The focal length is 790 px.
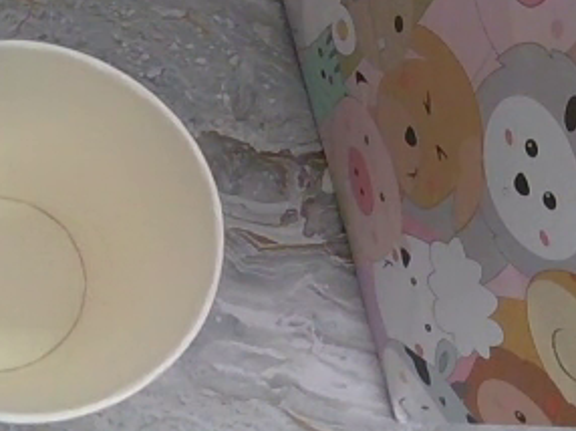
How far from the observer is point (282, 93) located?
365 millimetres

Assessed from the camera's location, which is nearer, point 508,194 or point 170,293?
point 170,293

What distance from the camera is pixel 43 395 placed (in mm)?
200

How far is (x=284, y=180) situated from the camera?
35.7 cm

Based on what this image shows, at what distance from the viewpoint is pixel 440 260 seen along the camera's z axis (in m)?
0.293

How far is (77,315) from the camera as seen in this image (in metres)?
0.284

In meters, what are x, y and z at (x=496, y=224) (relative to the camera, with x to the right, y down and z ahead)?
(0.069, 0.003, 0.261)

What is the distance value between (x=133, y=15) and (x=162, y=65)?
0.024 metres

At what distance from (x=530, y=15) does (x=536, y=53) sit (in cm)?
1.1

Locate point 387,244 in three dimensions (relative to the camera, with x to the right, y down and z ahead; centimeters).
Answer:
(4.1, 1.2, 32.4)

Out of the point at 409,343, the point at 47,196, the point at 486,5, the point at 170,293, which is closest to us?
the point at 170,293

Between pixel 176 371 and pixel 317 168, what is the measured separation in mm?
113

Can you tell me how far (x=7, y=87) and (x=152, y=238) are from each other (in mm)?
58

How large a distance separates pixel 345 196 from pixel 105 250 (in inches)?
4.80

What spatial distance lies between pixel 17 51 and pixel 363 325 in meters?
0.215

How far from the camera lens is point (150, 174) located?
219 mm

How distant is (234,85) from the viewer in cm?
35.5

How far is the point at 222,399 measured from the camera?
12.74 inches

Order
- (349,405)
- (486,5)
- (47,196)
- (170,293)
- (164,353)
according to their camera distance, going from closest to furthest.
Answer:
(164,353) < (170,293) < (486,5) < (47,196) < (349,405)

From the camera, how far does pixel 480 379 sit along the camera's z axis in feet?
0.951

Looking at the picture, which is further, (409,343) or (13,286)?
(409,343)

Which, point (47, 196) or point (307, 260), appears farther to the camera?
point (307, 260)

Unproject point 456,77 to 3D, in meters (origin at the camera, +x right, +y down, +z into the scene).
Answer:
(0.056, -0.046, 0.263)
